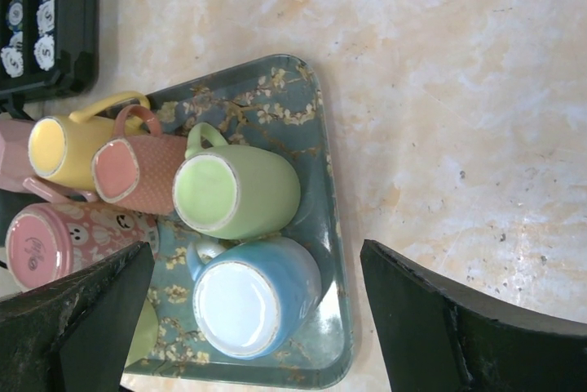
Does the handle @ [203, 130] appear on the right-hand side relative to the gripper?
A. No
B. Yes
A
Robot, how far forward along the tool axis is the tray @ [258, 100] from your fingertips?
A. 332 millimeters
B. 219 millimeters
B
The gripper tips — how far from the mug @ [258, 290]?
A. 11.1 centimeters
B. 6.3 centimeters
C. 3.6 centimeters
A
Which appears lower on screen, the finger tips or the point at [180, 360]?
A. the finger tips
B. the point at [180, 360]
B
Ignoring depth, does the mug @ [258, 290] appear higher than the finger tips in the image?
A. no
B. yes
A
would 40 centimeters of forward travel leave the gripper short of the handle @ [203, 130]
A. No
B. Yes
A
